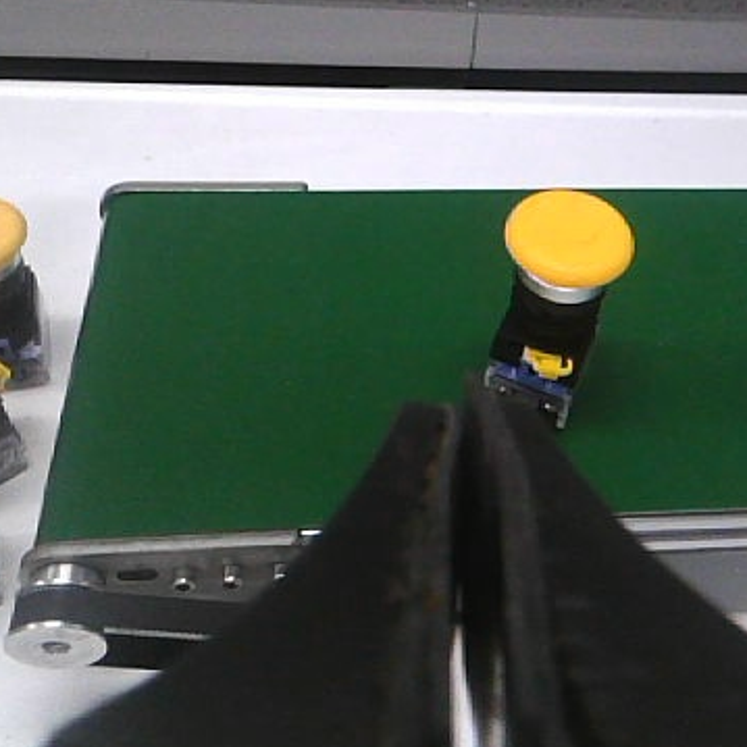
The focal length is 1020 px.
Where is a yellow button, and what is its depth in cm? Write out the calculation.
Position in the image: (569, 238)
Endpoints: (506, 239), (631, 239)
Size in pixels = 631 − 506 = 125 px
Physical size ≈ 3.8 cm
Depth = focal length × physical size / size in pixels = 1020 × 3.8 / 125 = 31.0 cm
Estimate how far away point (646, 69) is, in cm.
58.5
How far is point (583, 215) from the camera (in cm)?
31.6
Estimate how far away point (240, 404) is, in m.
0.335
